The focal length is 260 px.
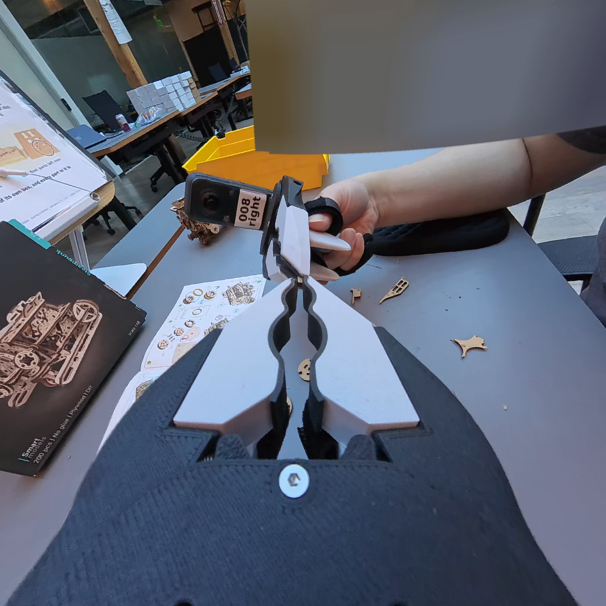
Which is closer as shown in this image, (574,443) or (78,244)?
(574,443)

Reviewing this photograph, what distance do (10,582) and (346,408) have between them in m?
0.328

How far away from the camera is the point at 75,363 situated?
0.282 m

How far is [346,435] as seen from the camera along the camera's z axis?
2.70 inches

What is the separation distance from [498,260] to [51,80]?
5.774 meters

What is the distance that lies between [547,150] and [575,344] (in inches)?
8.71

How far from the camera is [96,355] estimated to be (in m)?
0.301

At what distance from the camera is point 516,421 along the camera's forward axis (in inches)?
7.58

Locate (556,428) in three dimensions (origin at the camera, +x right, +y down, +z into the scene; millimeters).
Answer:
(182, 90, 184)

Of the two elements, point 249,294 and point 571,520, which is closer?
point 571,520

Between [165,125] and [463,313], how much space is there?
3.187 meters

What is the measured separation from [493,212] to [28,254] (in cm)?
54.4

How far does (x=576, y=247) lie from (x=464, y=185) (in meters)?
0.291

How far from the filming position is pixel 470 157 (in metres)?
0.298

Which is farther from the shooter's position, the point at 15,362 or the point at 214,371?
the point at 15,362

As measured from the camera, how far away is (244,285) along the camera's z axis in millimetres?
378

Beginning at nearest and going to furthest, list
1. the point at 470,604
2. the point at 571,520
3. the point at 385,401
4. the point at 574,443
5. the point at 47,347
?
1. the point at 470,604
2. the point at 385,401
3. the point at 571,520
4. the point at 574,443
5. the point at 47,347

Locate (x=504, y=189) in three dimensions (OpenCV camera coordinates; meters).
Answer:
(0.243, -0.136, 0.310)

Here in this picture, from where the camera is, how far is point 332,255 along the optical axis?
24.9 centimetres

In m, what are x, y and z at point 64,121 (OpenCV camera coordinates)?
(-3.497, -2.650, 3.737)

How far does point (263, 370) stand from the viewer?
3.10 inches

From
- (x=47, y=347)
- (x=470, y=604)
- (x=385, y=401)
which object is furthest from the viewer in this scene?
(x=47, y=347)

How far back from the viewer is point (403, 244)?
1.100 ft
